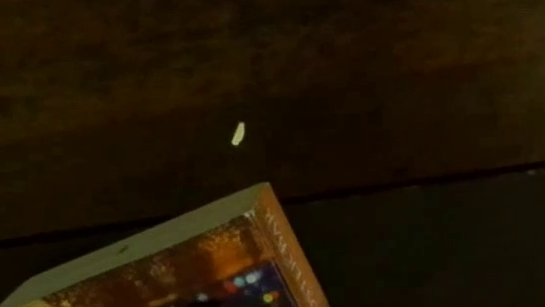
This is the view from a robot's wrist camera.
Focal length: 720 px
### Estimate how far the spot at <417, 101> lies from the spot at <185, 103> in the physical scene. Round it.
8cm

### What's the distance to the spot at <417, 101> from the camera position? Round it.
25cm

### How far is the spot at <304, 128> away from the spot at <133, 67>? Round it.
6cm

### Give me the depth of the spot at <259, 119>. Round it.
25cm

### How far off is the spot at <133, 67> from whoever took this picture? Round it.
25cm

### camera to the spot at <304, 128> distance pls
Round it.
25cm

